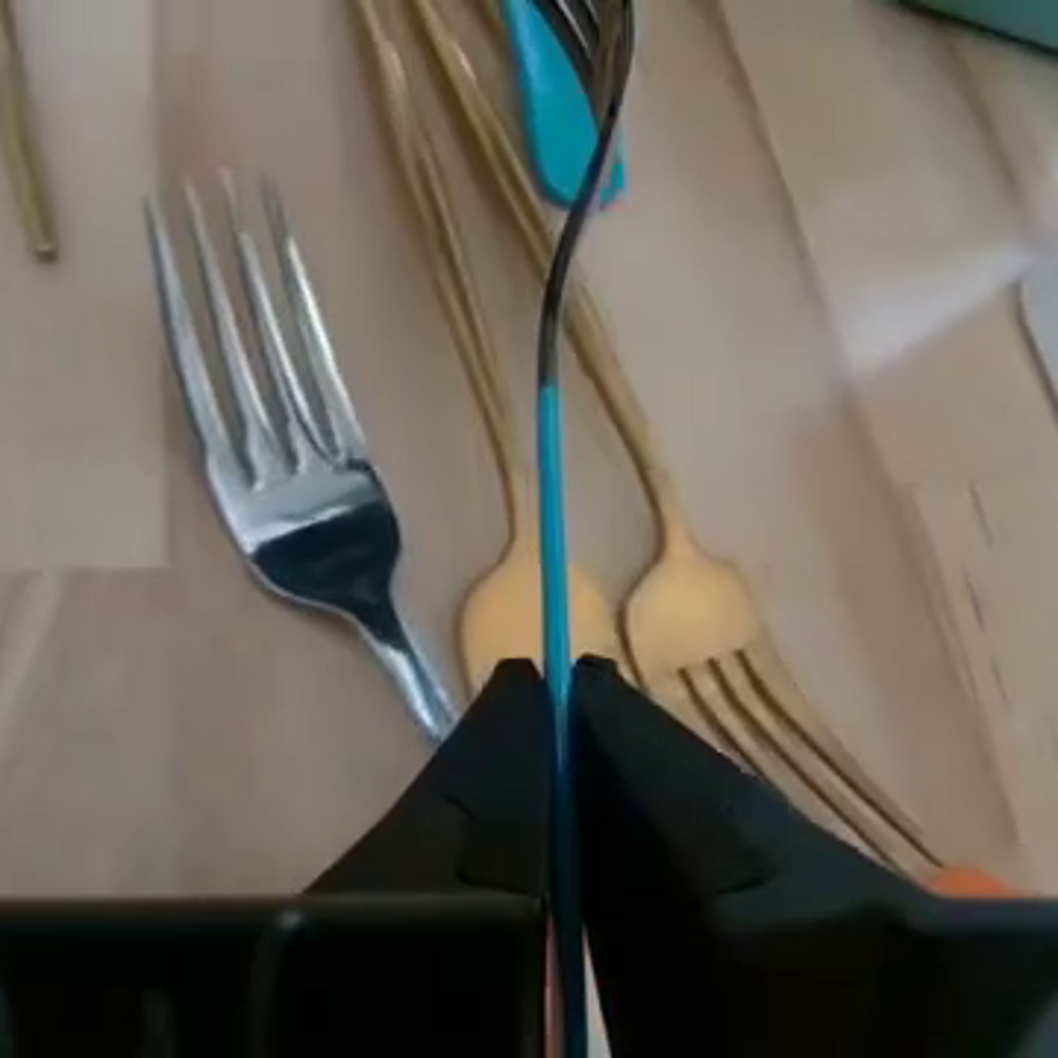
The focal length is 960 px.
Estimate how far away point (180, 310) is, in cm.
15.8
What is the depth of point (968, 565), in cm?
18.8
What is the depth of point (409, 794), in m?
0.073
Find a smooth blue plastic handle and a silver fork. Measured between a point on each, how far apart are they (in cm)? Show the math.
Smooth blue plastic handle: at (556, 113), depth ≈ 20.0 cm
Silver fork: at (295, 486), depth ≈ 14.9 cm
Offset across the image ≈ 9.3 cm
Depth offset = 20.0 - 14.9 = 5.1 cm
Total distance = sqrt(offset across the image^2 + depth offset^2) = sqrt(9.3^2 + 5.1^2) = 10.6 cm
